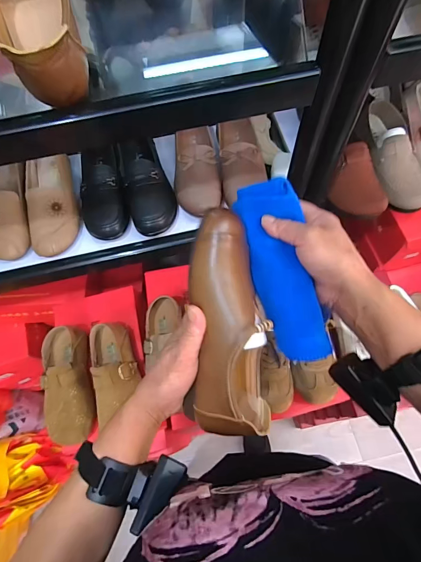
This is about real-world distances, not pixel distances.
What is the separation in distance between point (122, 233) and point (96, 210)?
0.059 m

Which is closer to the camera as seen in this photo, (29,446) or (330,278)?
(330,278)

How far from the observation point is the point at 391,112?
60.8 cm

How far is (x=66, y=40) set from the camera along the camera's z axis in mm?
286

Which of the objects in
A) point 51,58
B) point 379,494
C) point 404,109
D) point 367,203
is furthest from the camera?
point 404,109

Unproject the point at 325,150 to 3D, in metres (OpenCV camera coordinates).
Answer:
(0.157, -0.177, 0.444)

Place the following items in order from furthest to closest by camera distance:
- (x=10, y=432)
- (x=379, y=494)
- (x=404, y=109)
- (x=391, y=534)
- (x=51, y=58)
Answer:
(x=10, y=432) > (x=404, y=109) > (x=51, y=58) > (x=379, y=494) > (x=391, y=534)

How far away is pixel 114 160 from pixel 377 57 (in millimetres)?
430

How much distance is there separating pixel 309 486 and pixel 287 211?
24.2cm

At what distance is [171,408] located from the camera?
336 millimetres

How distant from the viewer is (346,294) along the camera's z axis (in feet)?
0.978

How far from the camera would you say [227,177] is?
0.581m

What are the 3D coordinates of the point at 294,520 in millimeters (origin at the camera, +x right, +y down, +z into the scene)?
(55, 156, 212)

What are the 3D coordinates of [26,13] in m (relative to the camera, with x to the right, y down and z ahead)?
(-0.176, -0.255, 0.312)

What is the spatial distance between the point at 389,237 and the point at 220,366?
600mm

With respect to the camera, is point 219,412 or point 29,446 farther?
point 29,446

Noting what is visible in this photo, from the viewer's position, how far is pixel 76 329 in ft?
2.123

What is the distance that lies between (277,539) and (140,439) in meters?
0.163

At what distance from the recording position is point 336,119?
400 mm

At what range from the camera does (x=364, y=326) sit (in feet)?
0.987

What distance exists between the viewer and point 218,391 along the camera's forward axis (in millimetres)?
323

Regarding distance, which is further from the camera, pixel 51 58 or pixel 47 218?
pixel 47 218

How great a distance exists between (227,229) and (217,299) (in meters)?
0.070
